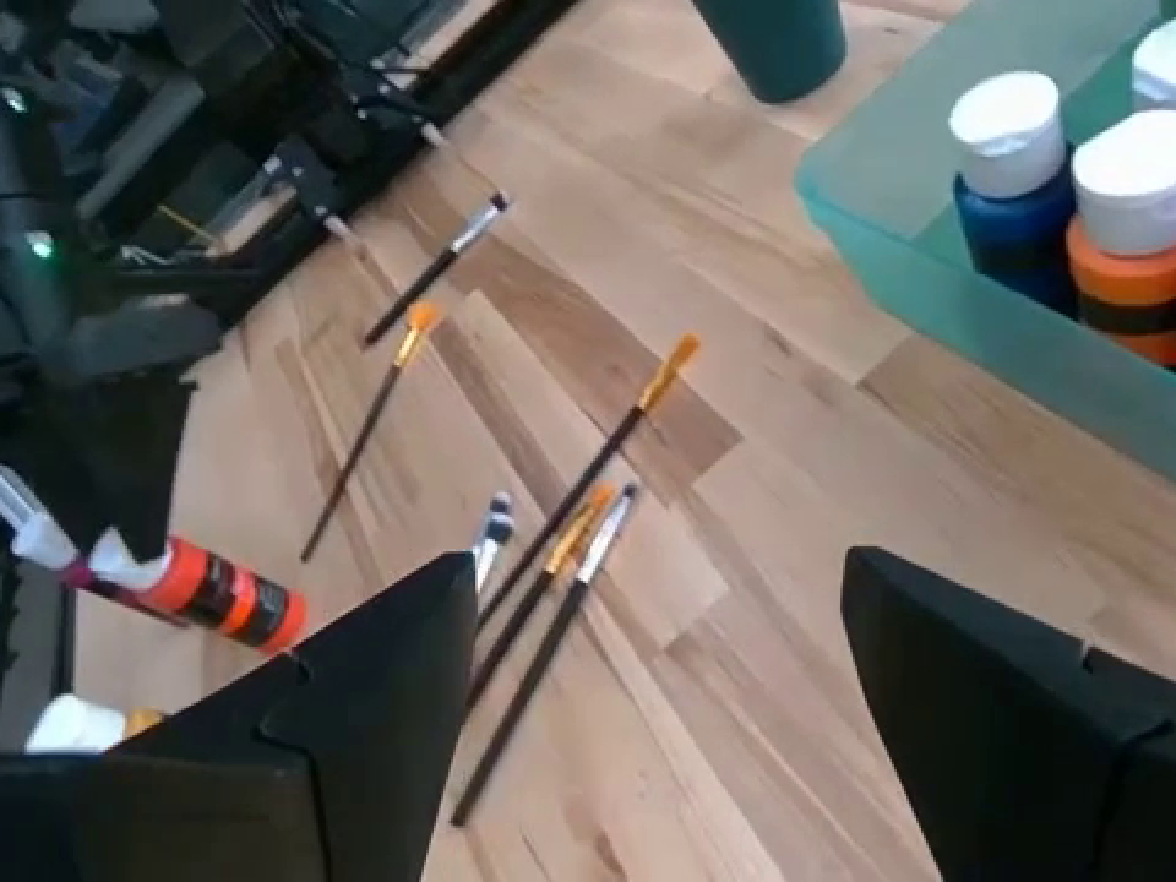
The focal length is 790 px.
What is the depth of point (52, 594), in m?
0.584
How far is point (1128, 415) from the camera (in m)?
0.220
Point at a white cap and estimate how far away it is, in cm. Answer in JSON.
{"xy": [1005, 121], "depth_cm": 20.6}
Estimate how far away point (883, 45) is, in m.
0.414
